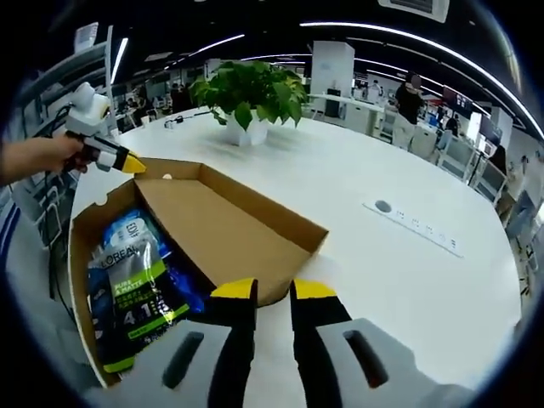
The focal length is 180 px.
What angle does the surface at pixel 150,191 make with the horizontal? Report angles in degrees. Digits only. 29
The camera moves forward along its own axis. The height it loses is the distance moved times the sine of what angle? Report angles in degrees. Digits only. 40
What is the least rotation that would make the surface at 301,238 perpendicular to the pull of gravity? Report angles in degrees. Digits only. 60
